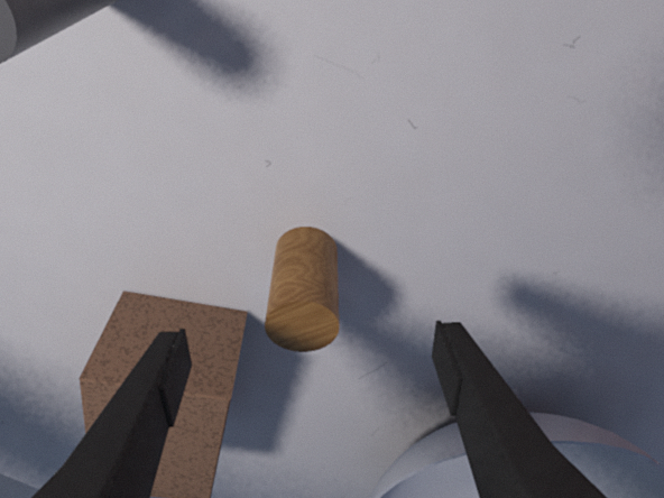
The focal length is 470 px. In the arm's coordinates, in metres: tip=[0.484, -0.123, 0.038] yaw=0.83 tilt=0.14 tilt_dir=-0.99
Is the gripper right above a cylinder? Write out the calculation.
Cylinder: pixel (304, 291)
Going straight down, the gripper lands at: (316, 226)
Offset right in the image ≈ -0.004 m
Offset up in the image ≈ 0.001 m
Image right, in the arm's axes = (cos(yaw), sin(yaw)) = (cos(0.83), sin(0.83)) = (0.675, 0.738)
Image up, in the arm's axes = (-sin(yaw), cos(yaw)) = (-0.738, 0.675)
Move = offset right × image right + offset up × image up = -0.004 × (0.675, 0.738) + 0.001 × (-0.738, 0.675) = (-0.003, -0.002) m
Target = tip + move = (0.484, -0.123) + (-0.003, -0.002) = (0.481, -0.125) m
Distance to move = √((-0.003)² + (-0.002)²) = 0.004 m
Lined up (within 0.02 m)? 0.004 < 0.02, so yes
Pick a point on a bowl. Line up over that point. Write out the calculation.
Bowl: pixel (593, 461)
Going straight down, the gripper lands at: (316, 226)
Offset right in the image ≈ 0.188 m
Offset up in the image ≈ -0.191 m
Image right, in the arm's axes = (cos(yaw), sin(yaw)) = (cos(0.83), sin(0.83)) = (0.675, 0.738)
Image up, in the arm's axes = (-sin(yaw), cos(yaw)) = (-0.738, 0.675)
Move = offset right × image right + offset up × image up = 0.188 × (0.675, 0.738) + (-0.191) × (-0.738, 0.675) = (0.268, 0.010) m
Target = tip + move = (0.484, -0.123) + (0.268, 0.010) = (0.752, -0.113) m
Distance to move = √(0.268² + 0.010²) = 0.268 m
Already lined up (within 0.02 m)? 0.268 ≥ 0.02, so no
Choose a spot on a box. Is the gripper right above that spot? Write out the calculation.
Box: pixel (203, 388)
Going straight down, the gripper lands at: (316, 226)
Offset right in the image ≈ -0.050 m
Offset up in the image ≈ -0.051 m
Image right, in the arm's axes = (cos(yaw), sin(yaw)) = (cos(0.83), sin(0.83)) = (0.675, 0.738)
Image up, in the arm's axes = (-sin(yaw), cos(yaw)) = (-0.738, 0.675)
Move = offset right × image right + offset up × image up = -0.050 × (0.675, 0.738) + (-0.051) × (-0.738, 0.675) = (0.004, -0.071) m
Target = tip + move = (0.484, -0.123) + (0.004, -0.071) = (0.488, -0.194) m
Distance to move = √(0.004² + (-0.071)²) = 0.071 m
Lined up (within 0.02 m)? 0.071 ≥ 0.02, so no
